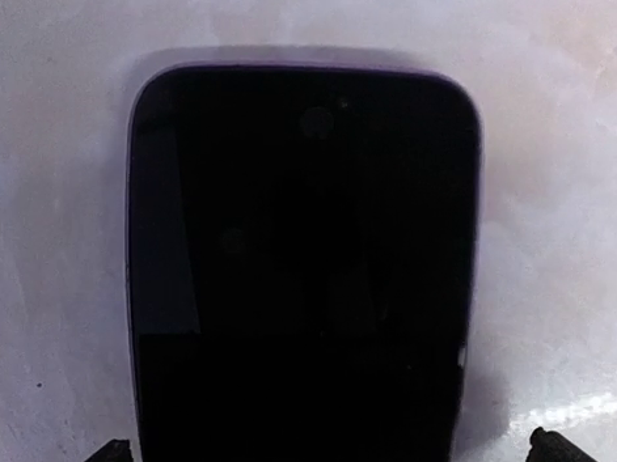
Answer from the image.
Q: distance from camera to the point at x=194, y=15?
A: 9.6 centimeters
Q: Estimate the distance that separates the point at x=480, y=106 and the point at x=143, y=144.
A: 7.4 centimeters
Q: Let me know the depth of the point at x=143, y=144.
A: 9.1 centimeters
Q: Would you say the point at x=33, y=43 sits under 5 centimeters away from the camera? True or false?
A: False
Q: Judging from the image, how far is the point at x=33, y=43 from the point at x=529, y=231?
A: 12.9 centimeters
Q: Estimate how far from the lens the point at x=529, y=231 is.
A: 9.9 centimeters
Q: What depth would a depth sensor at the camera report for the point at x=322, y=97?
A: 9.2 centimeters
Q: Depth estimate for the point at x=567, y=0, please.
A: 9.5 centimeters
